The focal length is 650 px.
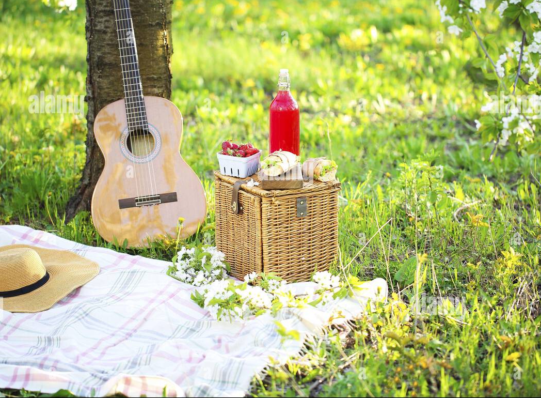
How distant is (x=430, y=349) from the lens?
2.76 meters

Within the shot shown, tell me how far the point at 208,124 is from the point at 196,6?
465 cm

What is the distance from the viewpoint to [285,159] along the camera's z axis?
3.19m

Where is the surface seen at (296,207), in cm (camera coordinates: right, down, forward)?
(13, 4, 328)

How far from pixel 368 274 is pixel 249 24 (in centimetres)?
593

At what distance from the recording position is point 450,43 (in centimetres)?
752

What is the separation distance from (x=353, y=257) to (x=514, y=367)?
3.49 ft

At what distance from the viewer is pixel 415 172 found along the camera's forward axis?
3885 millimetres

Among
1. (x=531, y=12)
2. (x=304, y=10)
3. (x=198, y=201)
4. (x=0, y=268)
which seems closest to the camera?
(x=531, y=12)

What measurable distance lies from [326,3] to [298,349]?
27.9 ft

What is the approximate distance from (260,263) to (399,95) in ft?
12.0

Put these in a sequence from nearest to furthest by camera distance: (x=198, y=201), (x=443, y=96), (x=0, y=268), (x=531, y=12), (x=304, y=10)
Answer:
(x=531, y=12)
(x=0, y=268)
(x=198, y=201)
(x=443, y=96)
(x=304, y=10)

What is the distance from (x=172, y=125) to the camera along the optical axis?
3.91 metres

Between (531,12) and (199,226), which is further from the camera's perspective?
(199,226)

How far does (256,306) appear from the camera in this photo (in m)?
3.01

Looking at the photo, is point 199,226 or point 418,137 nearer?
point 199,226

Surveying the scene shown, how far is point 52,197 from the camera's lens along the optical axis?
14.4ft

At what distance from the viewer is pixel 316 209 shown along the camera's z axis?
132 inches

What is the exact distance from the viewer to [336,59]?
7392mm

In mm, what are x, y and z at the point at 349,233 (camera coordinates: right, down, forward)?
(478, 207, 3911)

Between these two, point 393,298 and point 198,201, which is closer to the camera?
point 393,298

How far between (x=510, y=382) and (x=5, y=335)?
220cm

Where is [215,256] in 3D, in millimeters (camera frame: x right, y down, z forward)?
(-292, 306, 3470)
